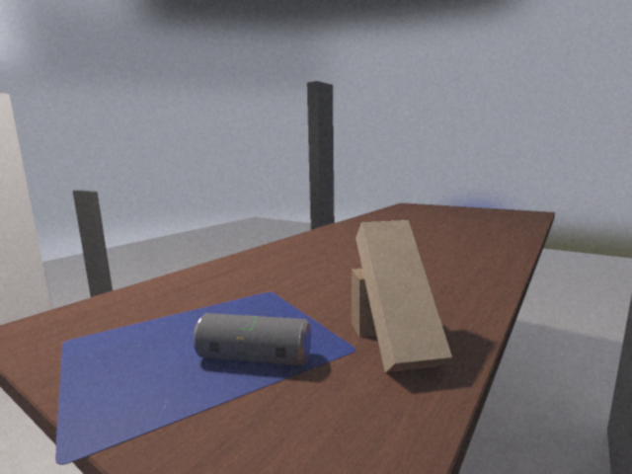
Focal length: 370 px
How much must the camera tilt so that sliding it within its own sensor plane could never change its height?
77 degrees

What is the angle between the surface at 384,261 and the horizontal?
44 degrees

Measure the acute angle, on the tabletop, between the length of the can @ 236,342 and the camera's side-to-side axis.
10 degrees

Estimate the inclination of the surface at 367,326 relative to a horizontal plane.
90 degrees

